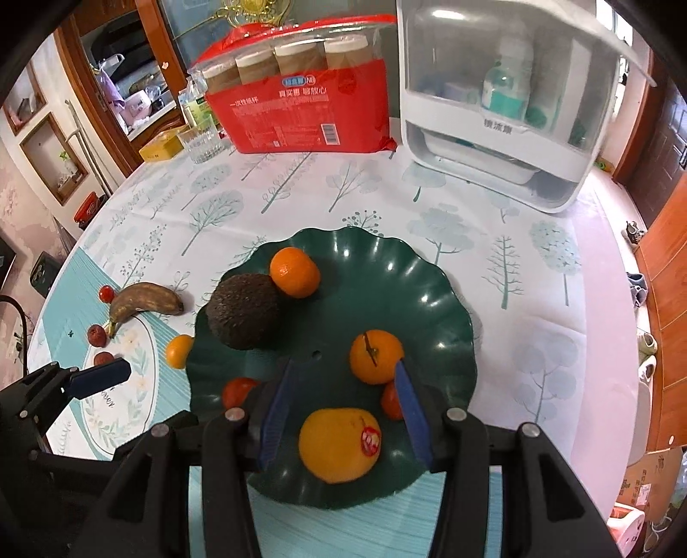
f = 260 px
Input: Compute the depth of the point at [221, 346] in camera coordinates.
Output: Approximately 8.5 in.
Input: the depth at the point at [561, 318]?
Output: Approximately 7.8 in.
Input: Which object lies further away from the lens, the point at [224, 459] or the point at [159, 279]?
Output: The point at [159, 279].
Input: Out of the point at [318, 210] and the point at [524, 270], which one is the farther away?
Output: The point at [318, 210].
